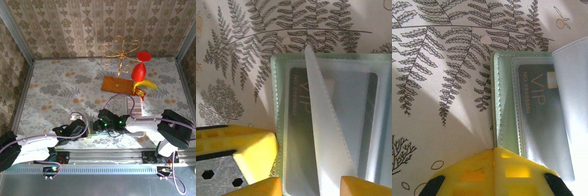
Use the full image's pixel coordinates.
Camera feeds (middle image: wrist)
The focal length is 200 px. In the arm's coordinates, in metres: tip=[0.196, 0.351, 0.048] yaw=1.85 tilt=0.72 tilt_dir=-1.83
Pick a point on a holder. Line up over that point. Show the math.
Holder: pixel (277, 105)
Where the gripper would land: (332, 173)
Offset right in the picture ≈ -0.049 m
Offset up in the picture ≈ 0.035 m
Picture right, in the arm's axes = (cos(yaw), sin(yaw)) = (cos(1.85), sin(1.85)) = (-0.276, 0.961)
Picture up, in the arm's axes = (-sin(yaw), cos(yaw)) = (-0.961, -0.276)
Move = offset right × picture right + offset up × picture up = -0.049 × (-0.276, 0.961) + 0.035 × (-0.961, -0.276) = (-0.020, -0.057) m
Goal = tip + move = (0.196, 0.351) + (-0.020, -0.057) = (0.176, 0.294) m
Distance to move = √((-0.020)² + (-0.057)²) = 0.060 m
Lined up to begin with (within 0.02 m)? 0.060 ≥ 0.02, so no
